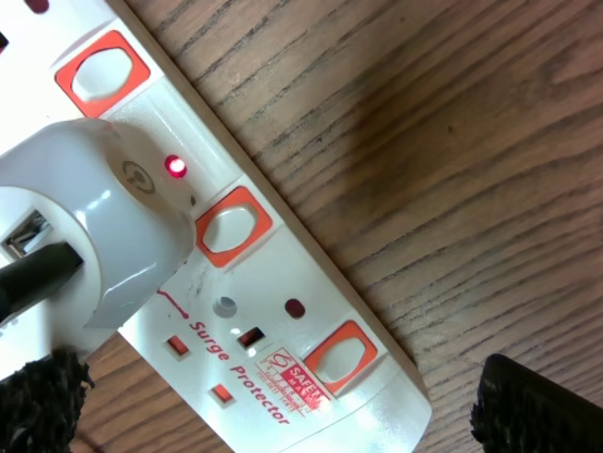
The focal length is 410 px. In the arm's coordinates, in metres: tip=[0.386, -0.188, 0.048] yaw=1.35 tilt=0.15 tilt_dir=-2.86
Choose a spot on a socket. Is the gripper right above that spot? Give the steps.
Socket: at (264, 302)
Spot straight below the gripper: (291, 309)
Offset right in the picture: about -0.008 m
Offset up in the picture: about 0.001 m
Picture right, in the arm's axes = (cos(yaw), sin(yaw)) = (cos(1.35), sin(1.35)) = (0.219, 0.976)
Picture up, in the arm's axes = (-sin(yaw), cos(yaw)) = (-0.976, 0.219)
Move = offset right * picture right + offset up * picture up = -0.008 * (0.219, 0.976) + 0.001 * (-0.976, 0.219) = (-0.003, -0.008) m
Target = tip + move = (0.386, -0.188) + (-0.003, -0.008) = (0.383, -0.196) m
Distance to move = sqrt((-0.003)^2 + (-0.008)^2) = 0.009 m
Lined up (within 0.02 m)? 0.009 < 0.02, so yes
